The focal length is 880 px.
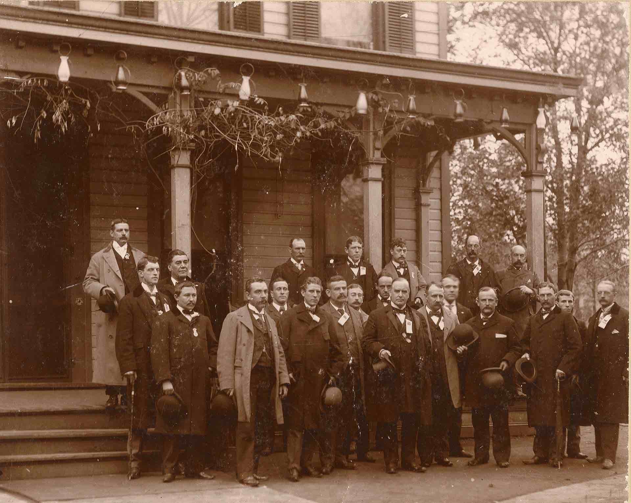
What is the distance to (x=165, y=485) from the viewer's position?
782 cm

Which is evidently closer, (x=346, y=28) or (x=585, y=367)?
(x=585, y=367)

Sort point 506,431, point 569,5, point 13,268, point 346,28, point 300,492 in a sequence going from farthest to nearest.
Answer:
point 569,5 → point 346,28 → point 13,268 → point 506,431 → point 300,492

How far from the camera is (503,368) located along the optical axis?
29.5ft

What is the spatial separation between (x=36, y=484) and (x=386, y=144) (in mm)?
6943

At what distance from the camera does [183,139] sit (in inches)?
385

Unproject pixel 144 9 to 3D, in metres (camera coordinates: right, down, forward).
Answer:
(-2.27, -3.22, 11.66)

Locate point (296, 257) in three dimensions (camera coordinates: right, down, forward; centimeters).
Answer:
(-22, 7, 1019)

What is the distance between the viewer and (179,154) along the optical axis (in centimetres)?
985

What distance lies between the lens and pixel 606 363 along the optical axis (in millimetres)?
9109

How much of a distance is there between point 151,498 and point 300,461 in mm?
1637

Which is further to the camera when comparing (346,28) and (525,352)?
(346,28)

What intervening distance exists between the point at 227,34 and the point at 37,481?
17.1ft

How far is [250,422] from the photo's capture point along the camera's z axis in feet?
26.6

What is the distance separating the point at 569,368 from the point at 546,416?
553 mm

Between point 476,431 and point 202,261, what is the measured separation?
4998 millimetres

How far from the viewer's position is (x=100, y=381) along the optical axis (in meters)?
8.63

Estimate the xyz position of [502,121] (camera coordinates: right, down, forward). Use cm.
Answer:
(253, -176, 1189)

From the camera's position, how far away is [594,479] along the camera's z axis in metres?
8.36

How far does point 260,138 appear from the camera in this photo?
10727 millimetres

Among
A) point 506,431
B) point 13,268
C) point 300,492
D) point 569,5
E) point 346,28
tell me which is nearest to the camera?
point 300,492

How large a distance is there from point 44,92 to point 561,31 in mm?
12943
